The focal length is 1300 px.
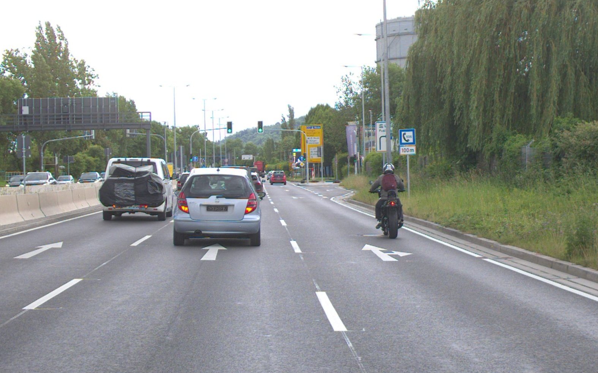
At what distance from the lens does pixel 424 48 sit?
55.7m

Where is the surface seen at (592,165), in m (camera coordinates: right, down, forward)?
(8.09, -0.58, 35.82)

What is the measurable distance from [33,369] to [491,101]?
4276 centimetres

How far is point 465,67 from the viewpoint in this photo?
168 feet

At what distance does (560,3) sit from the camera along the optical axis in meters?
51.7

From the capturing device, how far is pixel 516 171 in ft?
159

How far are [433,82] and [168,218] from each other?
848 inches

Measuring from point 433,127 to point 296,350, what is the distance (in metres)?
45.9

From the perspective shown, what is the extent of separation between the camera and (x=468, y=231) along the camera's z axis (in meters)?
31.0

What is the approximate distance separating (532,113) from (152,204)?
20975mm

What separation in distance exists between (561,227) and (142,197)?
1486 cm

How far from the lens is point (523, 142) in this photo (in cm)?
4910

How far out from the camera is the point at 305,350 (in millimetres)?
11285

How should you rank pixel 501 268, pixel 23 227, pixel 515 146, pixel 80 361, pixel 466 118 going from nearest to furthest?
1. pixel 80 361
2. pixel 501 268
3. pixel 23 227
4. pixel 515 146
5. pixel 466 118

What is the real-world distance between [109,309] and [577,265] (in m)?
8.51

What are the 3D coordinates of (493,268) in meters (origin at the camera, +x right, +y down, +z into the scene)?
(3.17, 1.34, 21.26)

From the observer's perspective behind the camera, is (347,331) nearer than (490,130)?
Yes

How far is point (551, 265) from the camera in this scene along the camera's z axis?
21090 mm

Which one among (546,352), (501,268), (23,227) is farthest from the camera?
(23,227)

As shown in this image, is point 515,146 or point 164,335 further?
point 515,146

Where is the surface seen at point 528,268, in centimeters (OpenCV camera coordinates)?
(374, 133, 2118)

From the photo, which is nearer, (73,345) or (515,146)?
(73,345)

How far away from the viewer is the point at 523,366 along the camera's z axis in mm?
10341
